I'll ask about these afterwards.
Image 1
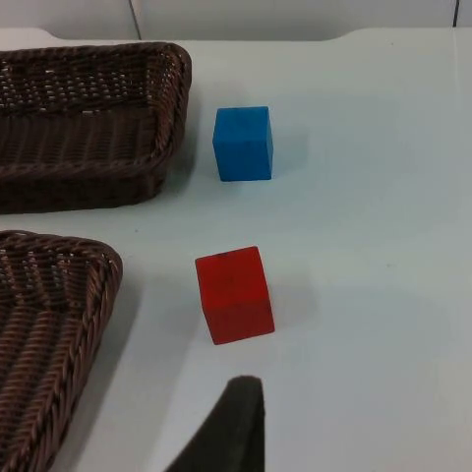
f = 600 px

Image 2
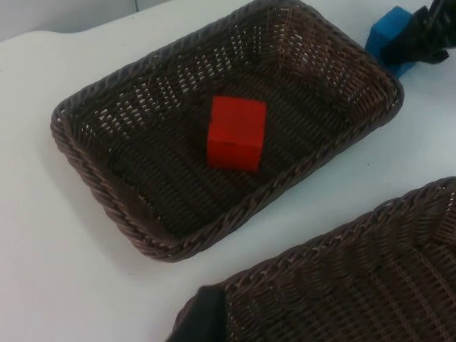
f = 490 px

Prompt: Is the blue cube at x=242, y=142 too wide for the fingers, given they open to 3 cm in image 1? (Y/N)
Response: Y.

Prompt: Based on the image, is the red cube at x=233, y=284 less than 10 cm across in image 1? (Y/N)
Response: Y.

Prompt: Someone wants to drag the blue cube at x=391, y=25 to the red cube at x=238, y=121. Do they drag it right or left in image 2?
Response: Left.

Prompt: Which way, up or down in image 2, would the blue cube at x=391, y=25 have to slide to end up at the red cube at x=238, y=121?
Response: Down.

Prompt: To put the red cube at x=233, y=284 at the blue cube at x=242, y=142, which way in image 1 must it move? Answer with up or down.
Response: Up.

